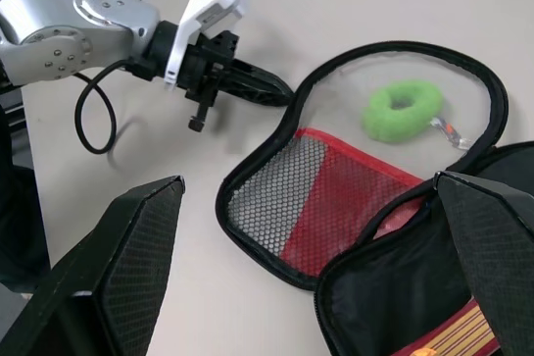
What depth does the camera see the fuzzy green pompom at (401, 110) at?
333 mm.

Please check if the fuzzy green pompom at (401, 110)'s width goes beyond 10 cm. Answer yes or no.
No.

